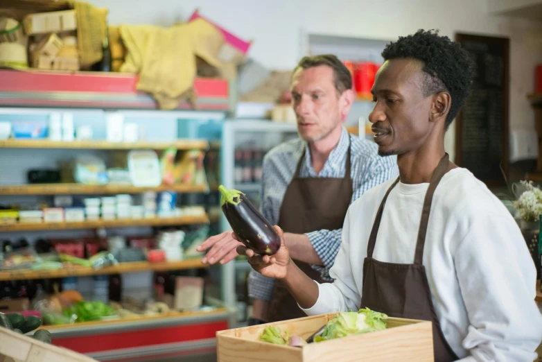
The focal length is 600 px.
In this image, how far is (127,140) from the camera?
4.43 meters

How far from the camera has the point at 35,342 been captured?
1.36 meters

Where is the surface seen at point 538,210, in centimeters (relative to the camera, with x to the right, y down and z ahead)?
(111, 12, 248)

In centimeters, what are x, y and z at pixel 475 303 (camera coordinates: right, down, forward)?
(50, 30, 146)

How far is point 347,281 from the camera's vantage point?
190 cm

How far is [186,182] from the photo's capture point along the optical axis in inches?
183

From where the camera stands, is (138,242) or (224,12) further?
(224,12)

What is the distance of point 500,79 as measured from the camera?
6719mm

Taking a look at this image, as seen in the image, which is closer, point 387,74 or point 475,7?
point 387,74

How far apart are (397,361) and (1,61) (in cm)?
352

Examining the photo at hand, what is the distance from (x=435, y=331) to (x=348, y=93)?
1565 millimetres

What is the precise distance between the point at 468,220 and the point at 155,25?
4.18 metres

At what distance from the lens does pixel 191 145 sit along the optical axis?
4.57 m

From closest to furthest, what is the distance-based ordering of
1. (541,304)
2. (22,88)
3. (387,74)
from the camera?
(387,74), (541,304), (22,88)

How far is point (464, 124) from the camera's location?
6.55m

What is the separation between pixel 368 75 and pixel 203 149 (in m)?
2.01

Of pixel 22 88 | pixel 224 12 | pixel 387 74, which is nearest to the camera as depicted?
pixel 387 74

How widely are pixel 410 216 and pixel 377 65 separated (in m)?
4.56

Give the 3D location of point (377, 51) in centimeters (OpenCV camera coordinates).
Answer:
(113, -137, 633)

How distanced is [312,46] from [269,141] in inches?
51.8

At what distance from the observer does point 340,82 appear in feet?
9.35

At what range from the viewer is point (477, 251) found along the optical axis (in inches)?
57.2

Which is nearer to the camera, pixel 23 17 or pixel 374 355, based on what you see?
pixel 374 355
